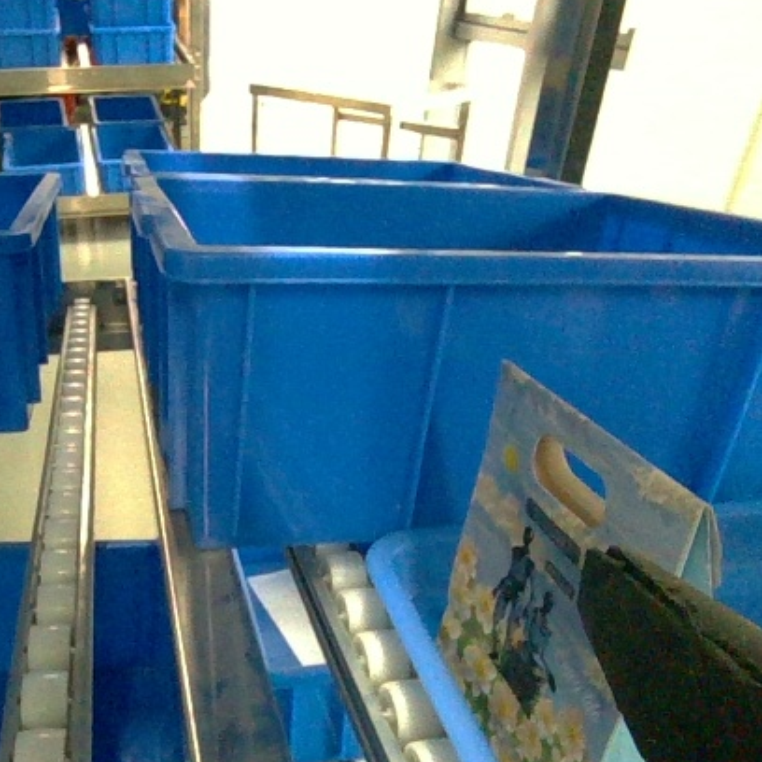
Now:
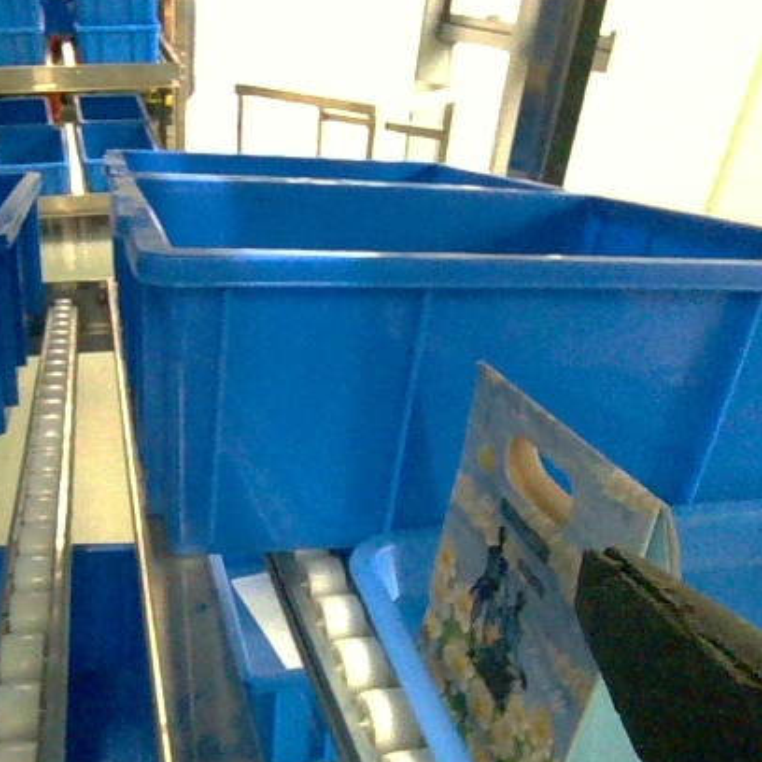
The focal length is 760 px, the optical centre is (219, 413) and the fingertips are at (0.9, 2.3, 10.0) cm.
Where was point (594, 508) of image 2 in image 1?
[631, 509]
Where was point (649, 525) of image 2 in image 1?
[691, 527]
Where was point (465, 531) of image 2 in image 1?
[488, 531]
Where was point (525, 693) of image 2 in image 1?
[554, 696]
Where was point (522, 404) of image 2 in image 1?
[550, 403]
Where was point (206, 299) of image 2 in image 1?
[231, 296]
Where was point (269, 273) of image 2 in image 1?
[291, 270]
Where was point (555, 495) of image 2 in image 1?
[584, 495]
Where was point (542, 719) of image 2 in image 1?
[573, 723]
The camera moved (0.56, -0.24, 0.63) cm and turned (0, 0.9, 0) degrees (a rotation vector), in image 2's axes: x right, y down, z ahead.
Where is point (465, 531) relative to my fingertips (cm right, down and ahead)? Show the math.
Same point in image 1: (488, 531)
Lens distortion: small, but the point shifts too little to triangulate reliably
Depth by eye ~ 32.5 cm
Right of the camera = (x - centre x) * depth / focal length = (465 - 219) * 32.5 / 760 = 10.5 cm
Down from the camera = (y - centre y) * depth / focal length = (531 - 413) * 32.5 / 760 = 5.0 cm
From the fingertips = (right, down, depth) - fingertips = (10.5, 5.0, 32.5) - (0.9, 2.3, 10.0) = (9.6, 2.7, 22.5) cm
If I closed now, would that point be between the fingertips? no
